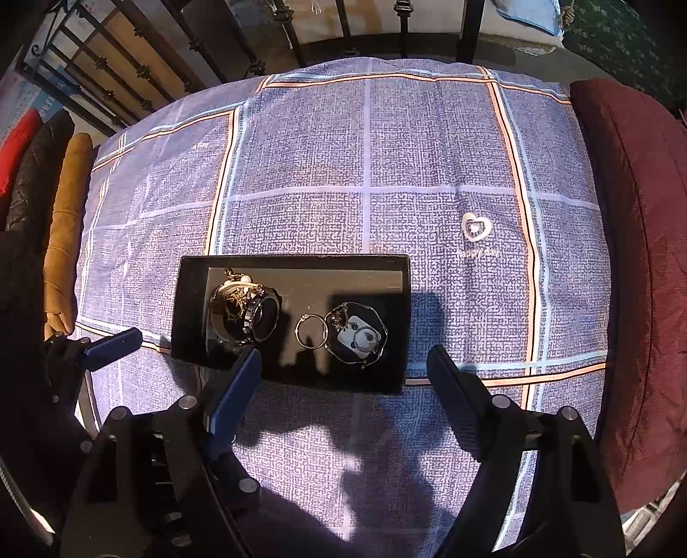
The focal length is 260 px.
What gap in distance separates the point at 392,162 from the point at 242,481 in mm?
261

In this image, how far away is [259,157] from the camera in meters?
0.26

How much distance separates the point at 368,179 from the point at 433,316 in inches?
5.38

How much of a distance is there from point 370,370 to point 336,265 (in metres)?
0.09

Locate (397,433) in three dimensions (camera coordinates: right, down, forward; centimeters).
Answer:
(4.6, 13.0, 19.1)

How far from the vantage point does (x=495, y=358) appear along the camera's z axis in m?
0.18

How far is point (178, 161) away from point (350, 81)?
0.24 m

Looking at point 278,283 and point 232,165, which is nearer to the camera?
point 278,283

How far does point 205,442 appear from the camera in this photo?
6.1 cm

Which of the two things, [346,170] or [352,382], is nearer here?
[352,382]

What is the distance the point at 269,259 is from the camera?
0.21 meters

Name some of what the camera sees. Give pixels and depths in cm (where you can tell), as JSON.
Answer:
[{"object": "dark red cushion", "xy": [635, 223]}, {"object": "blue checked cloth", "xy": [429, 142], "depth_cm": 22.6}, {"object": "silver ring", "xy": [311, 329]}, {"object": "black open box", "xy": [188, 274], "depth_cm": 22.2}, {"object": "clear keychain tag", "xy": [358, 332]}, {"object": "tan cushion", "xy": [64, 227]}]

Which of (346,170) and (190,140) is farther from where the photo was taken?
(190,140)

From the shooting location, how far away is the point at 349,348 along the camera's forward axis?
0.692 ft

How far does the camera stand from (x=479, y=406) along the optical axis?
0.228 feet

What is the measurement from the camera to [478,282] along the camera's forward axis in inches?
7.66

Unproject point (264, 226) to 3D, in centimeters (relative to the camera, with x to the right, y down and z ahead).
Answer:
(-7.5, -5.0, 24.6)

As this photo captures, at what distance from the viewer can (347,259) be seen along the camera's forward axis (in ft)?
0.65
